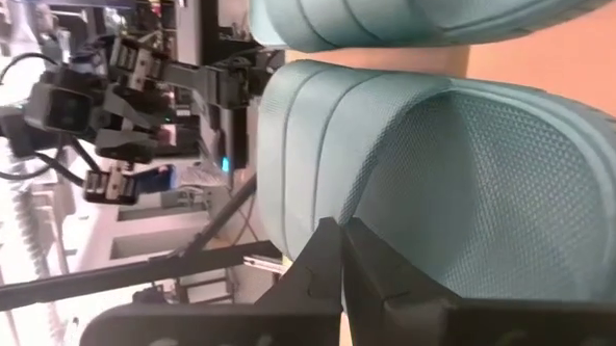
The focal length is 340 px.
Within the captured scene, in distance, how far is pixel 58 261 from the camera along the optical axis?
5059mm

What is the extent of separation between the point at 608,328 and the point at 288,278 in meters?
0.05

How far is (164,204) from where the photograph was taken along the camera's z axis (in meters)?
6.34

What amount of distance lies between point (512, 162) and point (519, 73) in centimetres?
20.7

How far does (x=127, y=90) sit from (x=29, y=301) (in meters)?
0.48

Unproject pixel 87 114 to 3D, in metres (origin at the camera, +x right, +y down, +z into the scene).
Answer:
(-0.240, -0.064, 0.365)

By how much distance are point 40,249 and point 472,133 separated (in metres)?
6.34

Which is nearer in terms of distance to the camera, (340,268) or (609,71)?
(340,268)

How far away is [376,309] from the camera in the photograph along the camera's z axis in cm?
6.6

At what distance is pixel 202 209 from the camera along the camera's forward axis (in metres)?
6.64

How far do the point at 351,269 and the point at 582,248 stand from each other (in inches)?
2.51

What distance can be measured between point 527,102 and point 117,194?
1.318 ft

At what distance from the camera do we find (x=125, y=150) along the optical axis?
1.193 feet

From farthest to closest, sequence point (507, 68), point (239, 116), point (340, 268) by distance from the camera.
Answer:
point (239, 116) > point (507, 68) > point (340, 268)

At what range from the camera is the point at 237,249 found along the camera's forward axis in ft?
2.41

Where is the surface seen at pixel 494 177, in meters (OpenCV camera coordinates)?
(0.059, 0.001, 0.106)

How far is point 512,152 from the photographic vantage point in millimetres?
101

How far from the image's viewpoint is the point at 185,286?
6.13 metres

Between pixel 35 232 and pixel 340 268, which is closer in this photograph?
pixel 340 268

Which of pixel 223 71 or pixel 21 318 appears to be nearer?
pixel 223 71

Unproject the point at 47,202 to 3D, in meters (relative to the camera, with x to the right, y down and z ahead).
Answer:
(-4.039, 0.451, 5.174)

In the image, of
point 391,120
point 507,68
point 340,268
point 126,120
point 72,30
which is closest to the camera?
point 340,268

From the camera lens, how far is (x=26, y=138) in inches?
14.72
